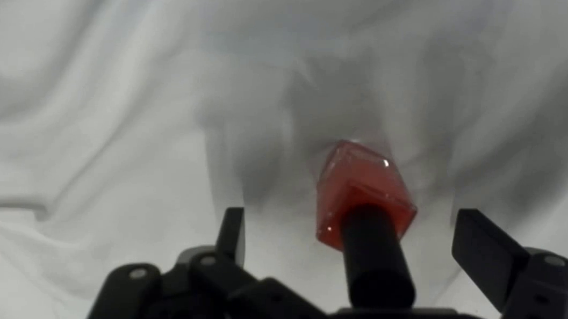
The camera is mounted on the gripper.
Operator: Measured from the camera, is point x=376, y=175 farther than the black cap at x=377, y=255?
Robot: yes
Operator: Tell me by how much point x=4, y=238 is farther from the camera than point x=112, y=1. Report lengths in centimeters.
Robot: 4.7 centimetres
Operator: In three-dimensional space, how far apart are point x=4, y=238 and the black cap at x=377, y=255, in centimeters?
Robot: 19.3 centimetres
Operator: Checking: how far is point x=376, y=175 from point x=112, y=1, in centimeters?
Robot: 12.1 centimetres
Operator: does point x=347, y=186 sit closer to the lens than point x=533, y=95 does
Robot: yes
Operator: Find the depth of point x=372, y=12. Report lengths in centimeters.
Robot: 14.7 centimetres
